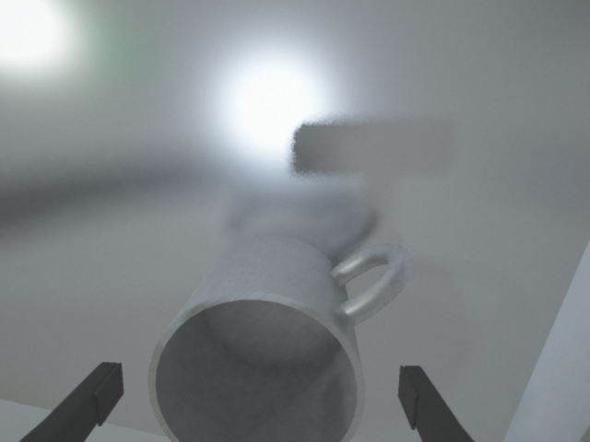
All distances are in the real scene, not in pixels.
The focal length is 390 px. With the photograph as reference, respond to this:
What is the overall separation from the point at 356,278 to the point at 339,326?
0.074 m

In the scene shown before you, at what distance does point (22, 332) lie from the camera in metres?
0.235

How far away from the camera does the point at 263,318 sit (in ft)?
0.724

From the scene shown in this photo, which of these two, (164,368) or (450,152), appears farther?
(450,152)

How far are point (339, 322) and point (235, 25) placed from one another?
0.148 meters

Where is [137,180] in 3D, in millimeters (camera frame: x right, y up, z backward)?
(-85, 22, -210)

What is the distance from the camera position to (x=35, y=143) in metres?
0.208

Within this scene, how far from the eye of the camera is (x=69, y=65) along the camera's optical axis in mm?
198

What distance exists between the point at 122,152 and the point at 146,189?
0.074 feet

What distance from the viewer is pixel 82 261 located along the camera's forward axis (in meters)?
0.222

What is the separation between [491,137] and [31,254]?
0.849 feet

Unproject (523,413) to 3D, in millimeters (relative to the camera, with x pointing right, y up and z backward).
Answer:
(136, -115, -232)

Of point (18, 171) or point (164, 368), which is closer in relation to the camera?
point (164, 368)

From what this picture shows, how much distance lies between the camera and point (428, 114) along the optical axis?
19.5 centimetres

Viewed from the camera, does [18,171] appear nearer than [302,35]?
No

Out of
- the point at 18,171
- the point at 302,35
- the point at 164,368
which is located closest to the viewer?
the point at 164,368

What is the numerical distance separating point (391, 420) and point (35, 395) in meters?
0.223

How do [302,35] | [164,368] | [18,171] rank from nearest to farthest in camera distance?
[164,368] → [302,35] → [18,171]

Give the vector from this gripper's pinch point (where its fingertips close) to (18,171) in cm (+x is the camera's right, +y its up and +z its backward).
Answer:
(-13.9, 7.9, -8.5)

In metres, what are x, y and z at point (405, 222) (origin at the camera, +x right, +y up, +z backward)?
(0.059, -0.001, -0.208)

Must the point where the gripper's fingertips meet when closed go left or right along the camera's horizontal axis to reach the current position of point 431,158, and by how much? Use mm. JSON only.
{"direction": "right", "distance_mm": 81}

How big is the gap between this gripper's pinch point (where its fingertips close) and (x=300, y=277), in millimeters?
47

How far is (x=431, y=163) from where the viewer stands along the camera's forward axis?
0.656ft

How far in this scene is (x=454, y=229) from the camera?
0.681 ft

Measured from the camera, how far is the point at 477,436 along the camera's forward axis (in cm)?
23.6

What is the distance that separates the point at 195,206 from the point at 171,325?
0.082 m
